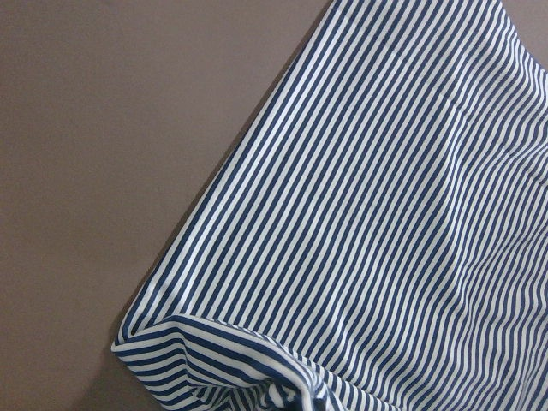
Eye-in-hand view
Along the camera's viewing axis, the spot at pixel (205, 153) is 0.226 metres out.
Relative to the spot at pixel (272, 382), the spot at pixel (93, 282) is further back by 0.041 metres.
The spot at pixel (294, 44) lies at roughly 0.243 metres from the camera.
The spot at pixel (408, 122) lies at a distance from the spot at pixel (194, 320) of about 0.191 metres.
The estimated distance from the spot at pixel (205, 153) to the spot at pixel (294, 44) is 0.088 metres.
As the crow flies, the spot at pixel (107, 254) to the spot at pixel (93, 282) is 0.016 metres.
